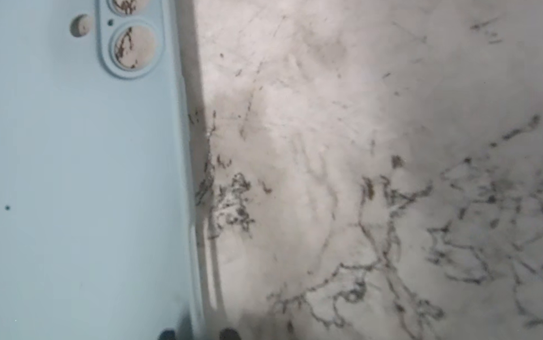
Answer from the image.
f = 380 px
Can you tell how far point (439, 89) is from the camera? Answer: 11.3 cm.
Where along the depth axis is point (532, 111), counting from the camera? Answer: 11.3 cm.
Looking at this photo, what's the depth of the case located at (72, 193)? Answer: 10.4 cm.
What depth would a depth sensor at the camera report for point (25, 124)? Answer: 10.7 cm.
